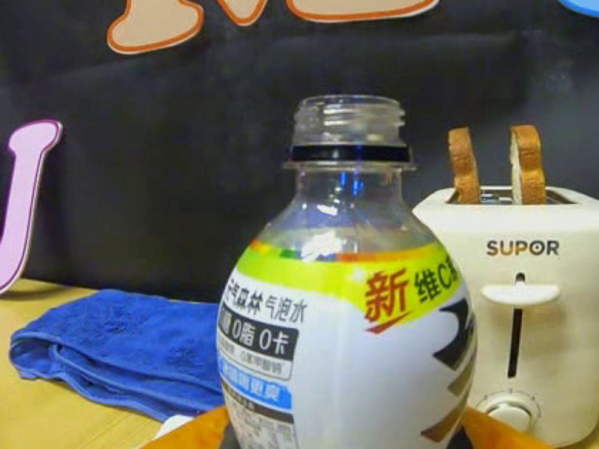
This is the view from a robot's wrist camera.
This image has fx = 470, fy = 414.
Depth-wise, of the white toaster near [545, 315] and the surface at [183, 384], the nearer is the white toaster near [545, 315].
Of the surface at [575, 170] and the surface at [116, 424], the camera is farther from the surface at [575, 170].
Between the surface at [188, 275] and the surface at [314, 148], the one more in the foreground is the surface at [314, 148].
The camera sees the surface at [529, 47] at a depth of 0.389 metres.
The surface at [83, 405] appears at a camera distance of 0.318 metres.
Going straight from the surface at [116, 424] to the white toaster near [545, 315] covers 0.302 metres.
